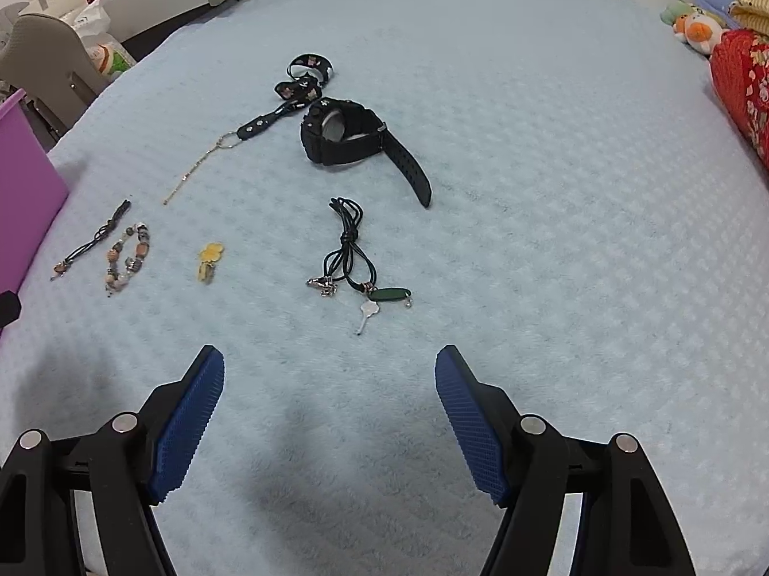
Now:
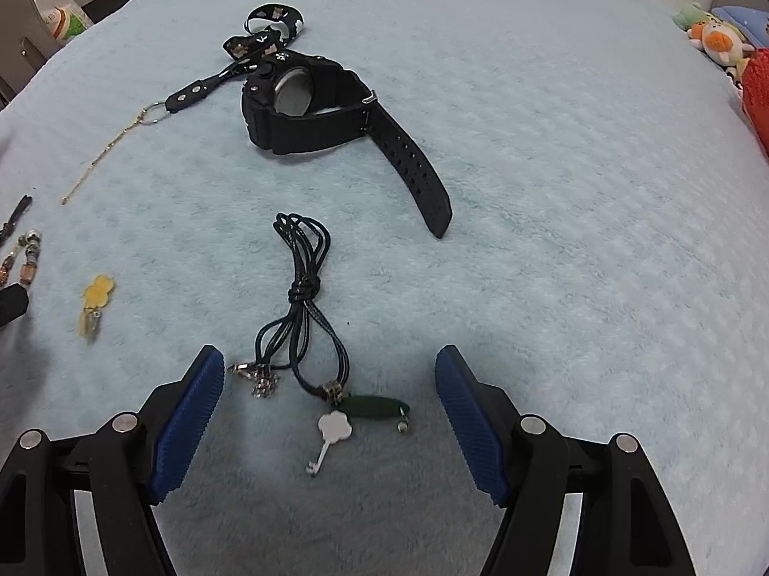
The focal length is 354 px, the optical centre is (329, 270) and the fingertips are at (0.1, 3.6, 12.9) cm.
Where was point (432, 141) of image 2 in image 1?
[424, 152]
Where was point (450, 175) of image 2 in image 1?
[434, 172]
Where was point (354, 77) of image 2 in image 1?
[372, 114]
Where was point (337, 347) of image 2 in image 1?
[369, 266]
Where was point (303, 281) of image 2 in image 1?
[348, 231]
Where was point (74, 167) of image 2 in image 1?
[167, 179]
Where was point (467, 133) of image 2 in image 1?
[448, 145]
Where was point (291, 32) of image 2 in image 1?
[324, 77]
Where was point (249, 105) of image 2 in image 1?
[307, 135]
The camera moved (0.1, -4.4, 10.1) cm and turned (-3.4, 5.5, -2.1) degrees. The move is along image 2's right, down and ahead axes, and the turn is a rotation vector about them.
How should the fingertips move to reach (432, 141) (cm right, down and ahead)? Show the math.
Match in image 1: (424, 152)
Lens distortion: small
Corrected for the turn = (424, 152) rotated by (3.4, -5.5, 2.1) degrees = (395, 134)
Disparity in x = 395 − 432 = -37 px
Pixels from centre = 395 − 329 = 66 px
Depth = (focal length × move right − pixels from centre × move ahead) / disparity = (354 × 0.1 − 66 × 10.1) / (-37) = (35.4 − 666.6) / (-37) = -631.2 / (-37) = 17.1 cm
Right of the camera ≈ 5.4 cm
Down from the camera ≈ -6.8 cm
From the fingertips = (right, down, depth) − fingertips = (5.4, -6.8, 17.1) − (0.1, 3.6, 12.9) = (5.3, -10.4, 4.2) cm
Is that point where the fingertips would close? no
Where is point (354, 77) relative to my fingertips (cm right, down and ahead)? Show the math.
Match in image 1: (372, 114)
Lens distortion: too large to triangulate
Estimated depth ≈ 17.9 cm
Right of the camera ≈ 1.5 cm
Down from the camera ≈ -11.0 cm
From the fingertips = (right, down, depth) − fingertips = (1.5, -11.0, 17.9) − (0.1, 3.6, 12.9) = (1.4, -14.6, 5.0) cm
Is that point where the fingertips would close? no
